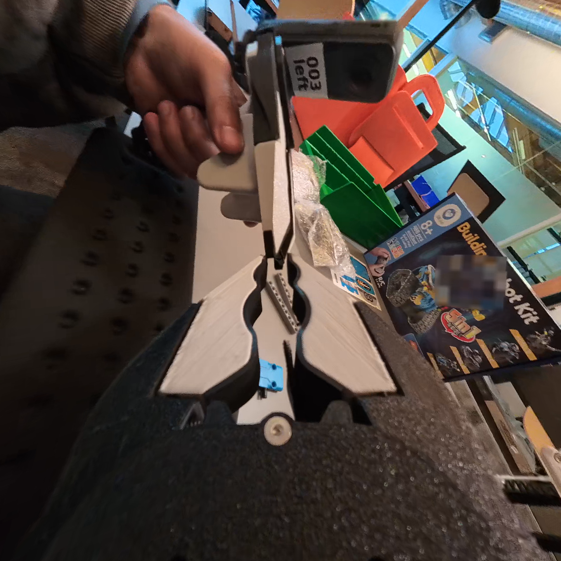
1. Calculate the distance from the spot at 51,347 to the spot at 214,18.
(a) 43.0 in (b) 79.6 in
a
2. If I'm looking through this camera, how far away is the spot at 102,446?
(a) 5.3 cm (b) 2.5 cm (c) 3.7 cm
a
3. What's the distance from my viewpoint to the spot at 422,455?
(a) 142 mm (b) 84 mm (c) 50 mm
c
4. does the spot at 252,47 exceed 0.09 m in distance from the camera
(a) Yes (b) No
a
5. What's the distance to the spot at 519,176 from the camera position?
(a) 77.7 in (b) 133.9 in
b
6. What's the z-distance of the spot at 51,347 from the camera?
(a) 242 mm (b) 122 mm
b
